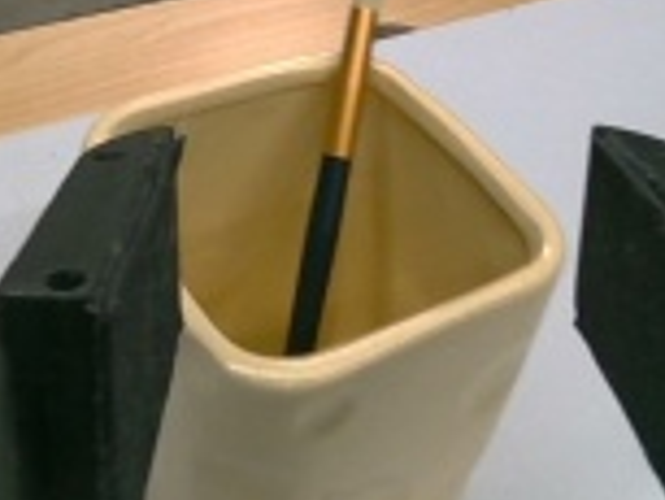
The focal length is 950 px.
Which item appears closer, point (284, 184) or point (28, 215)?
point (284, 184)

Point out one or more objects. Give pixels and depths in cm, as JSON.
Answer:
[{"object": "brush", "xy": [341, 136], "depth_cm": 21.8}, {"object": "cup", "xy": [341, 476], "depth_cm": 18.5}]

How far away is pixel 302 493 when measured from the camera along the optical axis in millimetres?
182

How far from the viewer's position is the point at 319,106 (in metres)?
0.228

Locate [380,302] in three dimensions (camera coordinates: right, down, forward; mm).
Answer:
(12, 13, 256)

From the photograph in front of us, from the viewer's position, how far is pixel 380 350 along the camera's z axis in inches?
6.44

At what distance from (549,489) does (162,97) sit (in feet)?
0.523

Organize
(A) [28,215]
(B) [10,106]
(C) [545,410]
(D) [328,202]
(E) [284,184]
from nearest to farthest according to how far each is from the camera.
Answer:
(D) [328,202] → (E) [284,184] → (C) [545,410] → (A) [28,215] → (B) [10,106]

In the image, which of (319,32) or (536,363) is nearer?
(536,363)

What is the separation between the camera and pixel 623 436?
29.6 cm

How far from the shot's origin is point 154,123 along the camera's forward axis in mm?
202

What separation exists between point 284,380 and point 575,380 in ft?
0.573

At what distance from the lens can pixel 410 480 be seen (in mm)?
208

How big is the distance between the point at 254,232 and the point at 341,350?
92 mm

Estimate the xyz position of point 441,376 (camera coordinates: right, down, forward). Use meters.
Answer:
(0.020, 0.023, 0.182)

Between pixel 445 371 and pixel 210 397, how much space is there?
45mm

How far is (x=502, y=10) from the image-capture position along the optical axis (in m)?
0.466

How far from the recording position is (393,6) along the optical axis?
0.490 metres
